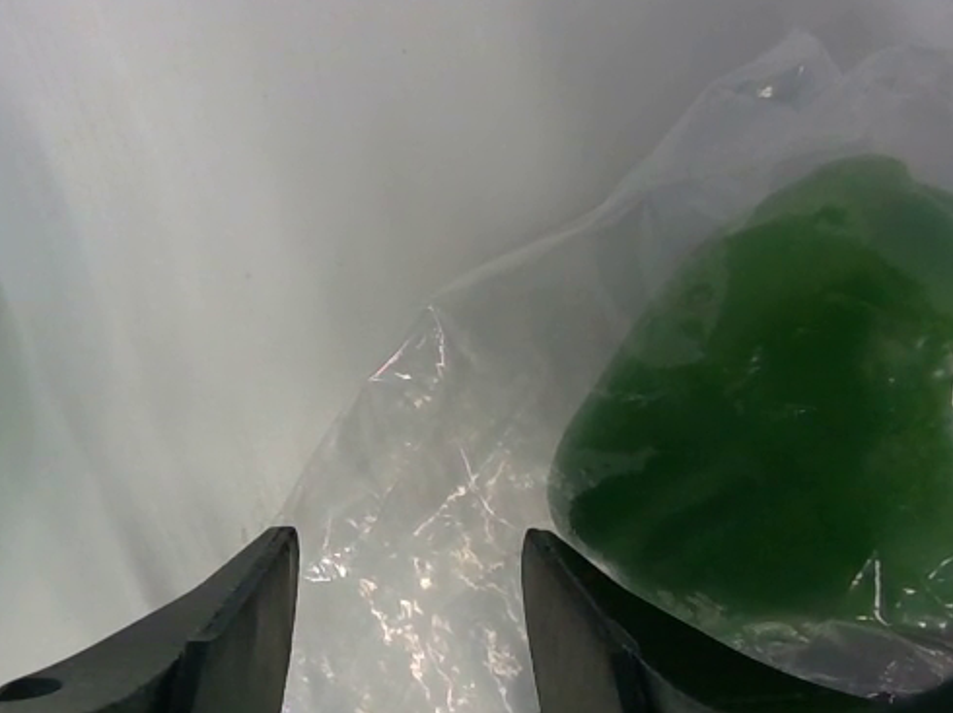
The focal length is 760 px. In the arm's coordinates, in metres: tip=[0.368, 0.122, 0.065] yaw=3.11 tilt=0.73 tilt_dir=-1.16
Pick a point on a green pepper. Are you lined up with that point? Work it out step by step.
Green pepper: pixel (794, 445)
Going straight down, the gripper lands at: (483, 481)
Error right in the picture ≈ 0.065 m
Error up in the picture ≈ 0.027 m
Picture right, in the arm's axes = (cos(yaw), sin(yaw)) = (cos(3.11), sin(3.11)) = (-1.000, 0.032)
Picture up, in the arm's axes = (-sin(yaw), cos(yaw)) = (-0.032, -1.000)
Move = error right * picture right + error up * picture up = 0.065 * (-1.000, 0.032) + 0.027 * (-0.032, -1.000) = (-0.066, -0.025) m
Goal = tip + move = (0.368, 0.122) + (-0.066, -0.025) = (0.302, 0.097) m
Distance to move = sqrt((-0.066)^2 + (-0.025)^2) = 0.071 m
Lined up (within 0.02 m)? 0.071 >= 0.02, so no
